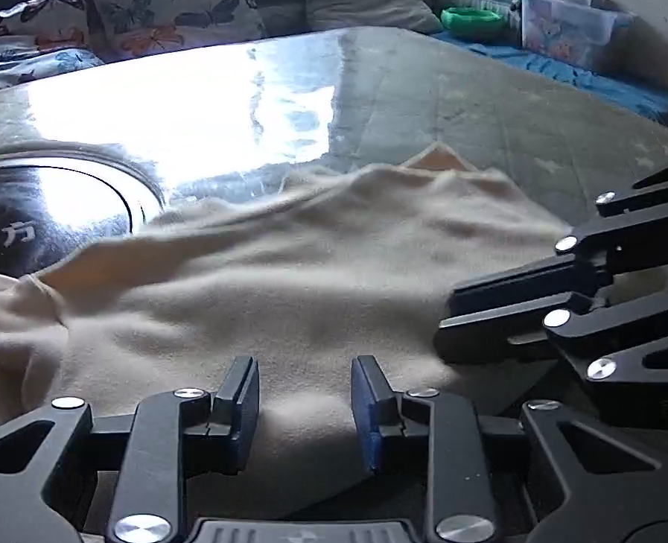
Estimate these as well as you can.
Which is further into the scene, the spot at pixel (632, 6) or the spot at pixel (318, 317)?
[A] the spot at pixel (632, 6)
[B] the spot at pixel (318, 317)
[A] the spot at pixel (632, 6)
distance camera the spot at pixel (150, 443)
[A] 50 mm
[B] 86 mm
[C] 29 mm
[B] 86 mm
So which is further, the spot at pixel (70, 369) or the spot at pixel (217, 430)?
[A] the spot at pixel (217, 430)
[B] the spot at pixel (70, 369)
[B] the spot at pixel (70, 369)
The spot at pixel (223, 486) is less than 60 mm from camera, true?
[A] No
[B] Yes
[A] No
